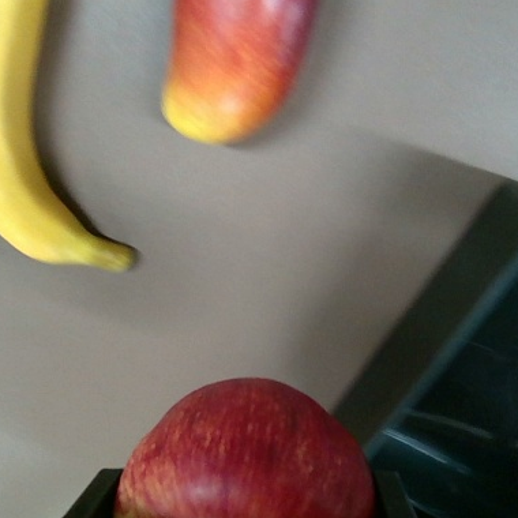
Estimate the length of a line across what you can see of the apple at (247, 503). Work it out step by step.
Physical span ≈ 6.5 cm
Edge pixels: (116, 503), (374, 503)
Span in pixels = 374 − 116 = 258 px
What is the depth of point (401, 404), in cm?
23.4
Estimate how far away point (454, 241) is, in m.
0.310
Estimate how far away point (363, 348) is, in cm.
34.4
